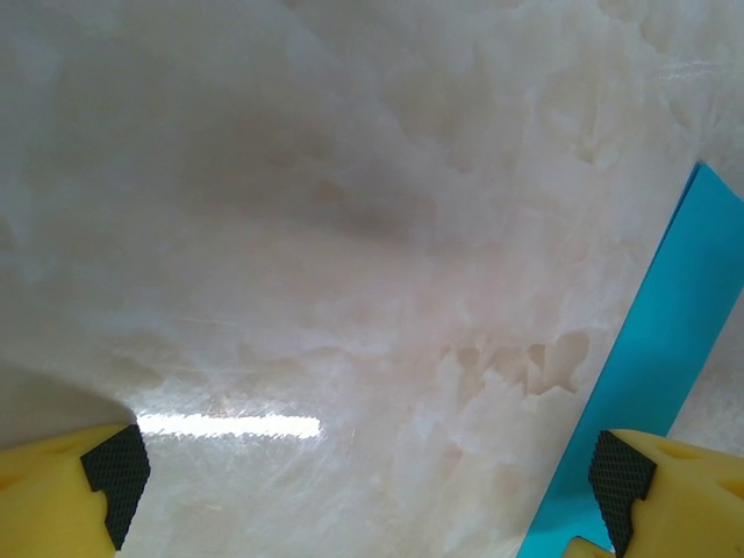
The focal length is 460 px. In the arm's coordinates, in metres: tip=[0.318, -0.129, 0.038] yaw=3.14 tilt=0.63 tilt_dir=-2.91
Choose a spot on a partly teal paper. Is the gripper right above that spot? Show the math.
Partly teal paper: at (691, 287)
Spot straight below the gripper: (307, 392)
Error right in the picture ~ 0.210 m
Error up in the picture ~ -0.011 m, ignoring height (the point only appears above the landing spot because of the viewpoint)
Picture right, in the arm's axes = (cos(yaw), sin(yaw)) = (cos(3.14), sin(3.14)) = (-1.000, 0.002)
Picture up, in the arm's axes = (-sin(yaw), cos(yaw)) = (-0.002, -1.000)
Move = error right * picture right + error up * picture up = 0.210 * (-1.000, 0.002) + (-0.011) * (-0.002, -1.000) = (-0.210, 0.011) m
Target = tip + move = (0.318, -0.129) + (-0.210, 0.011) = (0.108, -0.118) m
Distance to move = sqrt((-0.210)**2 + 0.011**2) = 0.210 m
Lined up (within 0.02 m)? 0.210 >= 0.02, so no
